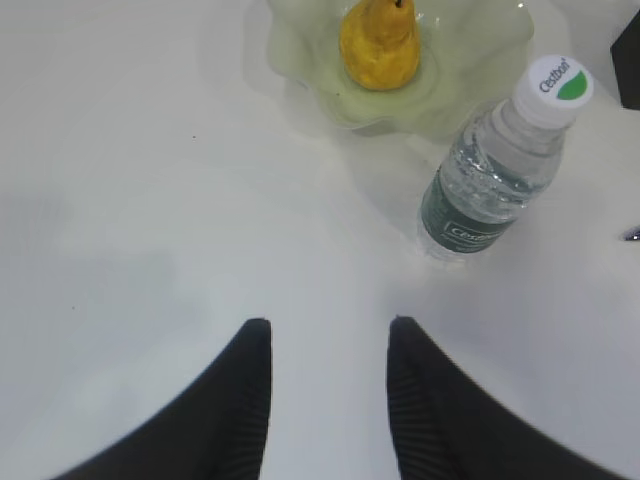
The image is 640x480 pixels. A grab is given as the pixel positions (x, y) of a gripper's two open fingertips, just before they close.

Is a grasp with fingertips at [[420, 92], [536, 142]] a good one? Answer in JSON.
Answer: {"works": false, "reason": "finger_hits_object"}

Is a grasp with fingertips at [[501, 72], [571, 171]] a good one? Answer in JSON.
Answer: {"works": true}

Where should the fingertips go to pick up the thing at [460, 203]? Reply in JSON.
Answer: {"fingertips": [[467, 106], [587, 157]]}

